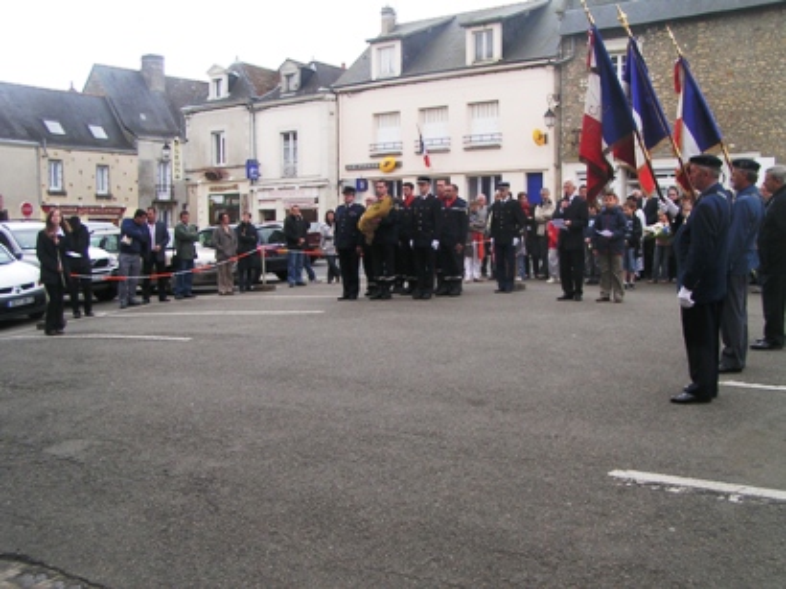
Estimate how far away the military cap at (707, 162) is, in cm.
604.7
